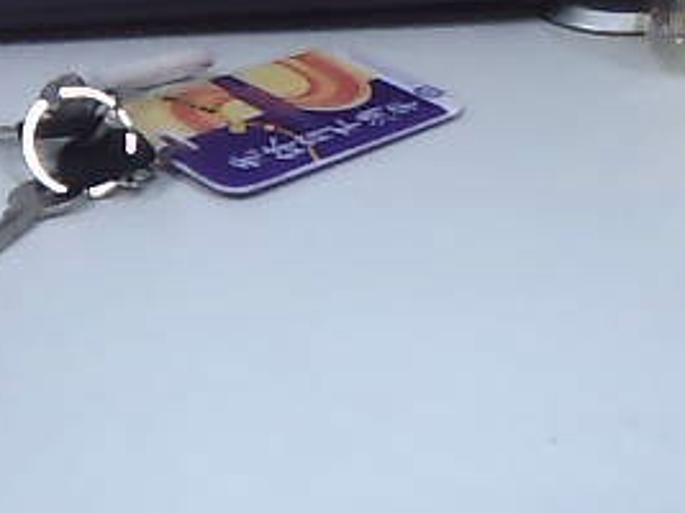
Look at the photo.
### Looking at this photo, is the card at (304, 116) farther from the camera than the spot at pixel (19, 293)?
yes

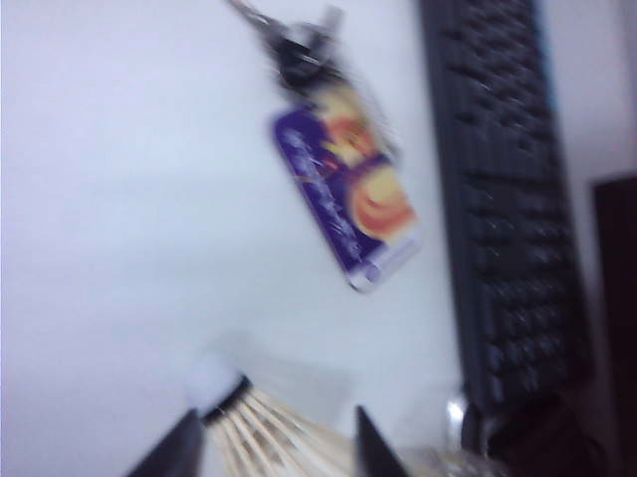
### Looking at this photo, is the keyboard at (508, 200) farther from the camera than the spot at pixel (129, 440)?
yes

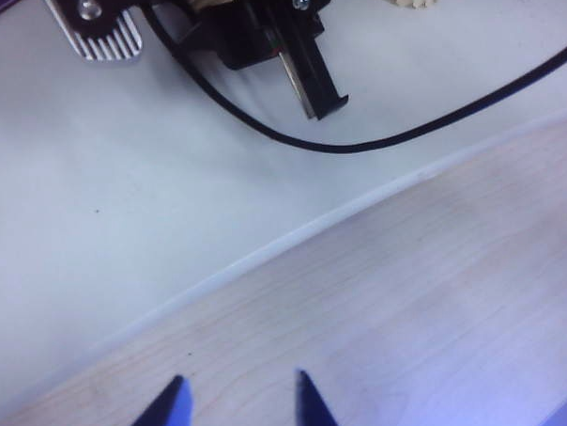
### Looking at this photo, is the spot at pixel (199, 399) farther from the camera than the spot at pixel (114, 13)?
yes

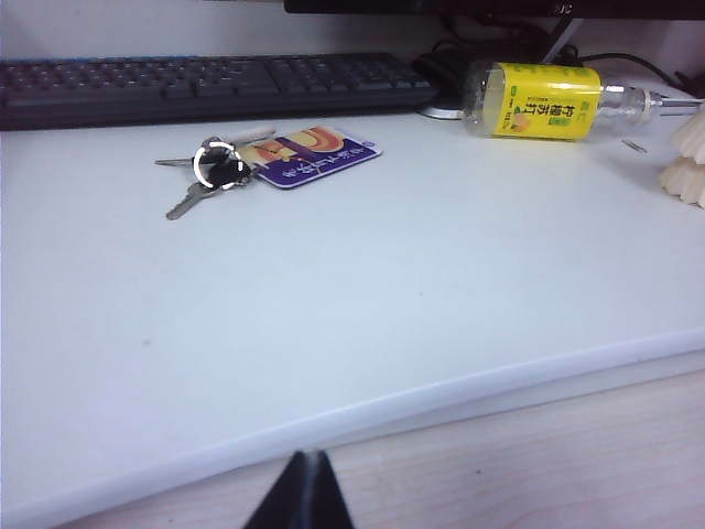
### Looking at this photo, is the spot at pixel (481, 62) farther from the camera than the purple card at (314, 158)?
yes

